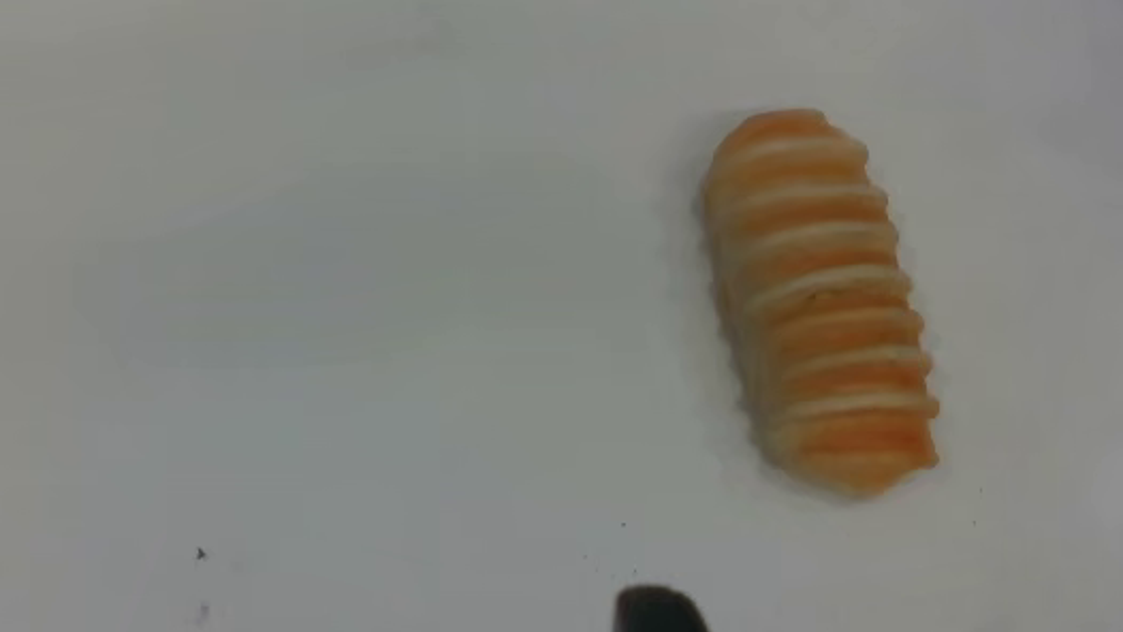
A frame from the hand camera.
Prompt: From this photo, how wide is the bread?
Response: The physical width of the bread comes out to 2.6 in.

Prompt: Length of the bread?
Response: End to end, the bread spans about 5.8 in.

